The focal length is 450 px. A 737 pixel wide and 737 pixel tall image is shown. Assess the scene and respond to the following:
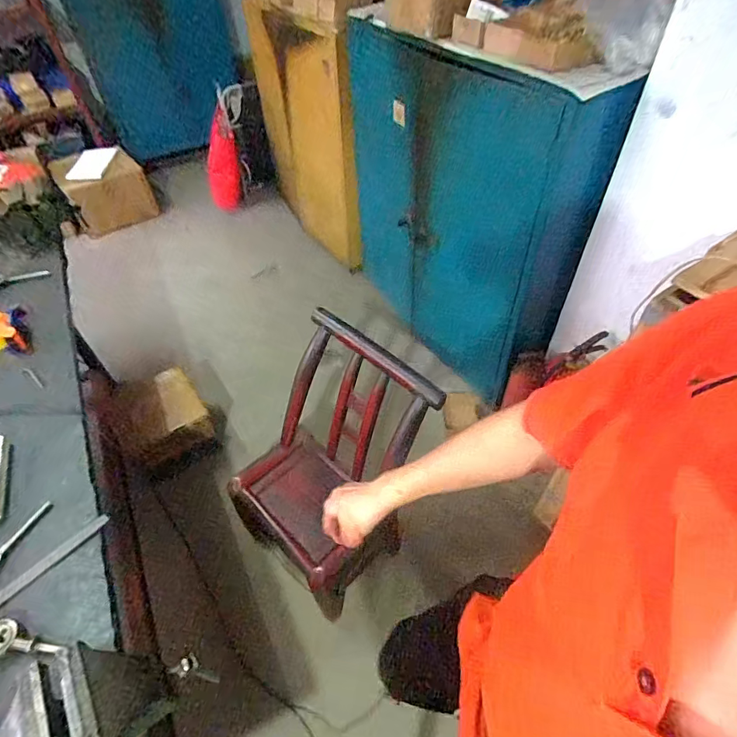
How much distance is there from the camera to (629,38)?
1005 mm

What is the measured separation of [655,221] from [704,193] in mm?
121

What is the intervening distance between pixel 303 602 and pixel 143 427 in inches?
29.92

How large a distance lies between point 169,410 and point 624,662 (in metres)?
1.538

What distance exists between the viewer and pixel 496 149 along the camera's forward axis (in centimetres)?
110.9

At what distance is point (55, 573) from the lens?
0.805m

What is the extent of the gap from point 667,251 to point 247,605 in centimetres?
144.5

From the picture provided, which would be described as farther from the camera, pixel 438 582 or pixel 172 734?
pixel 438 582

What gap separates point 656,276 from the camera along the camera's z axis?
114.3 cm

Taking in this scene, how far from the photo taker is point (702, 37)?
0.878 metres

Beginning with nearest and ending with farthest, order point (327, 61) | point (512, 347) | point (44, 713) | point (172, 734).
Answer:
1. point (44, 713)
2. point (172, 734)
3. point (512, 347)
4. point (327, 61)

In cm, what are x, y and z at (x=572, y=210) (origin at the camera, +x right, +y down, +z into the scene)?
(55.5, -42.7, 125.8)

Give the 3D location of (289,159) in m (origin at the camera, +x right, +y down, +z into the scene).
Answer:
(-0.365, -0.965, 2.157)

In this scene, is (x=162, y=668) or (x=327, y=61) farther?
(x=327, y=61)

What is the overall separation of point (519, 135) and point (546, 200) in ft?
0.728

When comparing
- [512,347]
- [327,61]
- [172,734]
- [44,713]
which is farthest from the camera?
[327,61]

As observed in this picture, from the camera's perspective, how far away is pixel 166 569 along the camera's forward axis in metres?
1.227

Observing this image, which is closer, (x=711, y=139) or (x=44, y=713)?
(x=44, y=713)

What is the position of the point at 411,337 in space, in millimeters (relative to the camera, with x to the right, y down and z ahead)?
(186, -128, 1968)

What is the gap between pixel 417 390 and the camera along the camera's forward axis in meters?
0.947

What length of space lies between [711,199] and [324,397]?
125.2 cm

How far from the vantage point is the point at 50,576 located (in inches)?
31.47

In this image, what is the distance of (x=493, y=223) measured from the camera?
131.2 centimetres
